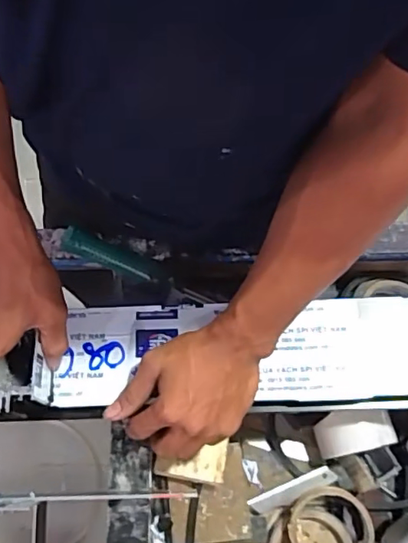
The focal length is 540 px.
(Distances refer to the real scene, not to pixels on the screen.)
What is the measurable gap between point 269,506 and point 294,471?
48 mm

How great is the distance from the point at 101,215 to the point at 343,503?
42.9 cm

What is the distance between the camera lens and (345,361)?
21.62 inches

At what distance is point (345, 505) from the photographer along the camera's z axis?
2.051 feet

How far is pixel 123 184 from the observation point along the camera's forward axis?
47.6 centimetres

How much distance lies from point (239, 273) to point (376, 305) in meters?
0.17

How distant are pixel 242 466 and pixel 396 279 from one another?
30.2cm

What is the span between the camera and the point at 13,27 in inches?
11.70

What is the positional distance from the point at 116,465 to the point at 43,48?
411 millimetres

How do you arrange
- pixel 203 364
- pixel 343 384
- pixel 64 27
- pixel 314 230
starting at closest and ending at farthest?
pixel 64 27 → pixel 314 230 → pixel 203 364 → pixel 343 384

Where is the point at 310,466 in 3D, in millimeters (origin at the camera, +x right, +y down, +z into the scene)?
(124, 228, 636)

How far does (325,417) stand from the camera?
61.1 cm

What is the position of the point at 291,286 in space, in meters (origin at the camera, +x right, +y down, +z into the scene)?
(0.071, 0.013, 0.443)

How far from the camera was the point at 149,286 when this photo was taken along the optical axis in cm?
60.6

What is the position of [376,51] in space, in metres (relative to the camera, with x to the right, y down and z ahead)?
(0.090, -0.115, 0.282)

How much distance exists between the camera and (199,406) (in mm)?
480

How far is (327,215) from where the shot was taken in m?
0.38

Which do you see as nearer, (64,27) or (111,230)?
(64,27)

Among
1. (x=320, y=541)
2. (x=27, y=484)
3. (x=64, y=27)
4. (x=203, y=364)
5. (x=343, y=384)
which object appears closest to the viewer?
(x=64, y=27)

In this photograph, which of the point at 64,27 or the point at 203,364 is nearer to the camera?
the point at 64,27

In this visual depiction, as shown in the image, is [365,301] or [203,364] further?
[365,301]

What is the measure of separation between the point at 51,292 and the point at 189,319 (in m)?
0.15

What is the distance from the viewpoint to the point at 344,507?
0.63 m
